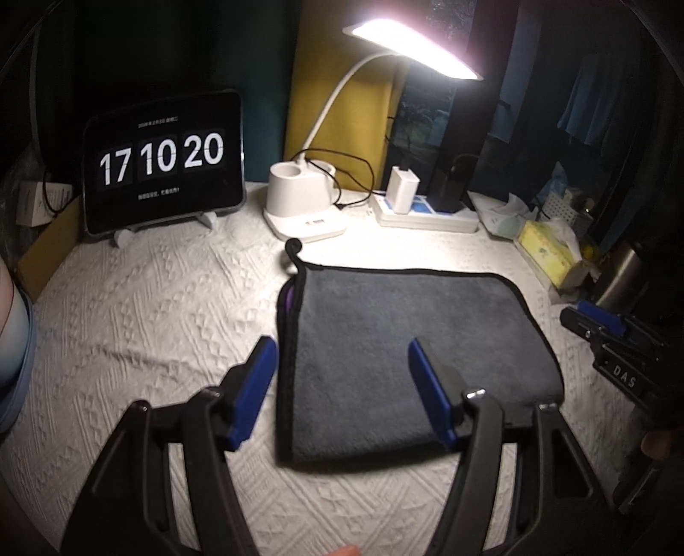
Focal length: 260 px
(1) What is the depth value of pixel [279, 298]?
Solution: Roughly 0.253 m.
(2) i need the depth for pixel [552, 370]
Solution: 0.203 m from the camera.
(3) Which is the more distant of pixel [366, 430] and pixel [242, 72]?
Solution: Pixel [242, 72], I'd say.
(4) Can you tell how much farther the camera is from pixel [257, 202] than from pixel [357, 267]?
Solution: Pixel [257, 202] is farther by 0.076 m.
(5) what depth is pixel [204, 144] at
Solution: It's about 0.290 m away.
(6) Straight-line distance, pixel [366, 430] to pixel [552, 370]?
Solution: I get 0.220 m.
